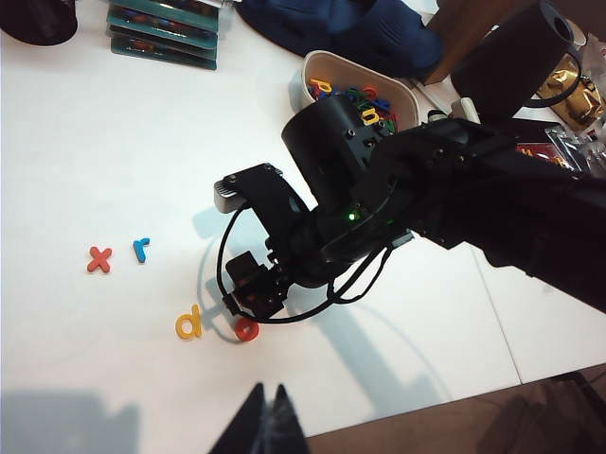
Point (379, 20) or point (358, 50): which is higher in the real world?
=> point (379, 20)
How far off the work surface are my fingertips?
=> 13.2 inches
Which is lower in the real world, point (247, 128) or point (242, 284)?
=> point (247, 128)
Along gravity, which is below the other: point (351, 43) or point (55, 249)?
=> point (55, 249)
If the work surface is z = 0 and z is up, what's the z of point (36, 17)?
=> 1.0 inches
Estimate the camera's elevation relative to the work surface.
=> 17.0 inches
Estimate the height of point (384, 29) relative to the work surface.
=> 3.6 inches
